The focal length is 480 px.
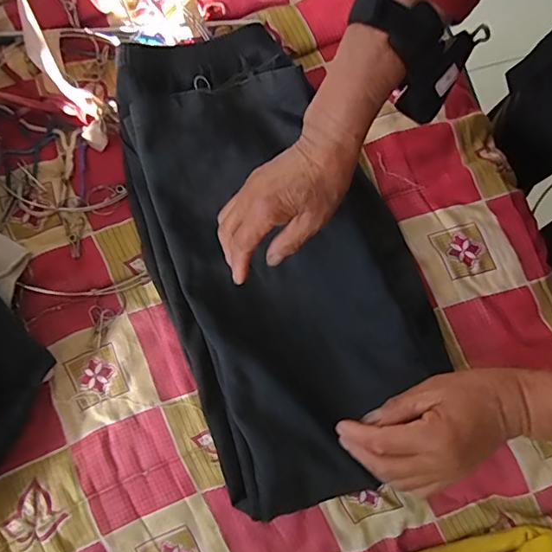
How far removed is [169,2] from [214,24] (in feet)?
0.184

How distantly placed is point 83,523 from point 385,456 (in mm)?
317

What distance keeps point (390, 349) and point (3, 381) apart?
0.371m

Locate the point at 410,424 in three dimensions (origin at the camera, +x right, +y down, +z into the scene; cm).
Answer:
(10.0, 11.0, 35.5)

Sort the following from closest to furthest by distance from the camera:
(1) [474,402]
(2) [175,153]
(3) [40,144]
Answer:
(1) [474,402], (2) [175,153], (3) [40,144]

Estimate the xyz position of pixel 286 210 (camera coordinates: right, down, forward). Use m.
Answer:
(0.008, -0.051, 0.381)

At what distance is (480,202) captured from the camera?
542mm

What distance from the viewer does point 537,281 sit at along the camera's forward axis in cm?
52.9

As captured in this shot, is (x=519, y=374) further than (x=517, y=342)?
No

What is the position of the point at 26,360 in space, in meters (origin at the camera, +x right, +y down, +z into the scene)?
(-0.249, 0.084, 0.476)

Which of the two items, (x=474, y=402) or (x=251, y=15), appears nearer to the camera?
(x=474, y=402)

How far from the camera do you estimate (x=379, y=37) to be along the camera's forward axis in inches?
13.81

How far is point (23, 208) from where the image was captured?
1.697ft

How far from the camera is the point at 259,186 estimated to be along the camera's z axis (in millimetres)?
388

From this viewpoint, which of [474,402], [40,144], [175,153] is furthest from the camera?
[40,144]

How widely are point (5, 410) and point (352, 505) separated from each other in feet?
1.150

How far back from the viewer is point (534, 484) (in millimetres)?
483

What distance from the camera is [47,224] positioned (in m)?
0.525

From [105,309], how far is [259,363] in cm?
17.8

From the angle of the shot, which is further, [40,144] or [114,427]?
[40,144]

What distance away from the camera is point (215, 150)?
0.488 metres

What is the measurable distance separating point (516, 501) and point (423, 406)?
222mm

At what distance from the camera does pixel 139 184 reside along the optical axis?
500 mm
